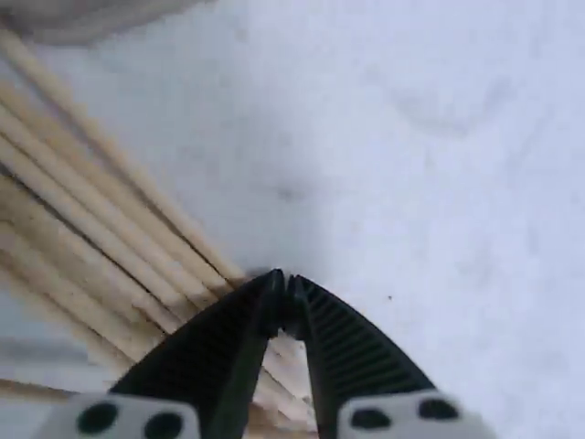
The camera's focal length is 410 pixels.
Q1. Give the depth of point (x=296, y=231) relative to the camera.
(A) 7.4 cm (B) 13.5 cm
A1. (B)

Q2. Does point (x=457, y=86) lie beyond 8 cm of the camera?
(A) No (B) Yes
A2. (B)

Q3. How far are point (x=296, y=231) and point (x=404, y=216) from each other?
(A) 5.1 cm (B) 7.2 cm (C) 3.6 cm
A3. (C)

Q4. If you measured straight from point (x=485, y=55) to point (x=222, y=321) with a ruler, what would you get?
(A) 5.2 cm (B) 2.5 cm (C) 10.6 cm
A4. (C)

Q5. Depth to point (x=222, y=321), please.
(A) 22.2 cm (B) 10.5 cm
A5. (B)

